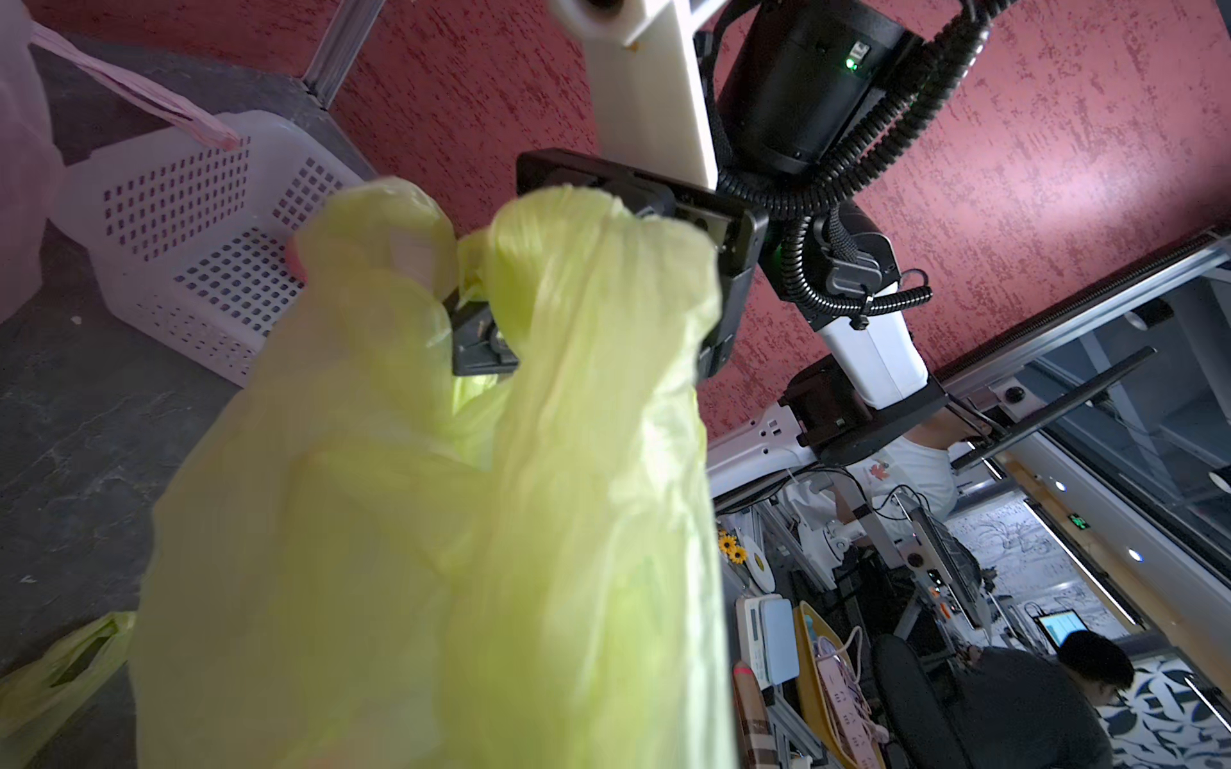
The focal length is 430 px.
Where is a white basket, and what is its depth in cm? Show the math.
Pixel: (181, 214)
Edge pixels: (130, 324), (253, 111)
Apparent size = √((253 − 130)² + (324 − 111)²) = 246 px
Actual size ≈ 22.1 cm
Depth = focal length × actual size ÷ apparent size = 430 × 22.1 ÷ 246 = 38.6 cm
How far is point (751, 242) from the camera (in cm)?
14.9
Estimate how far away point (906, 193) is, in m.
0.626
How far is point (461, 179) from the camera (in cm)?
75.7
